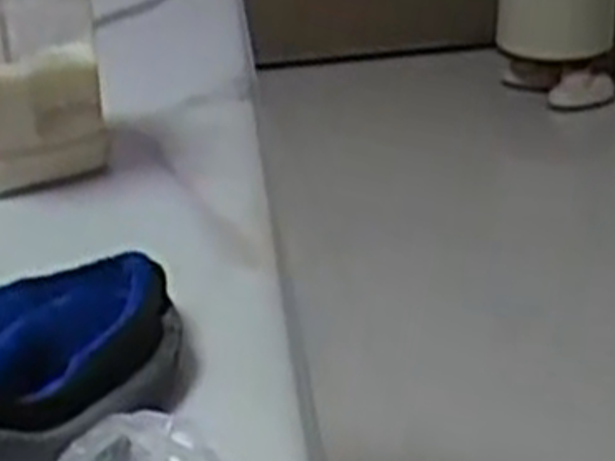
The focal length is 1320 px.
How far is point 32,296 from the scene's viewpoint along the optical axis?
0.582 meters

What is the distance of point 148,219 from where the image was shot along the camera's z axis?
25.48 inches

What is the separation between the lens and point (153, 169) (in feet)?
2.420

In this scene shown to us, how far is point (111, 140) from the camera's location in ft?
2.501

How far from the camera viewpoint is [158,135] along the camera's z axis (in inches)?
30.90

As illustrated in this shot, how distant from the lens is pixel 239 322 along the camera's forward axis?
1.988ft

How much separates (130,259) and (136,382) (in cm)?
8.9

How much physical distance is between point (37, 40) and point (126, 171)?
92mm

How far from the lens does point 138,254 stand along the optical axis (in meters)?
0.605

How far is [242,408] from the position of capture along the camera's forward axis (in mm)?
563

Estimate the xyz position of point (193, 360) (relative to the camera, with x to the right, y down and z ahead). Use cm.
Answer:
(-5.0, 5.7, 57.9)

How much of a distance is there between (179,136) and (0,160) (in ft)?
0.385

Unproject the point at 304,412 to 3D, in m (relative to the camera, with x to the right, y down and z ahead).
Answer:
(-0.002, 0.078, 0.569)

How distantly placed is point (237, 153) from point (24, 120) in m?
0.125

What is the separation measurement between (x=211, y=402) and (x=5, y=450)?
0.107 metres

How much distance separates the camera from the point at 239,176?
29.19 inches

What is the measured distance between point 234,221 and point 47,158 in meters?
0.120

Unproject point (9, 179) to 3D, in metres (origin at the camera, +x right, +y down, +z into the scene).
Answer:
(-0.165, -0.028, 0.722)
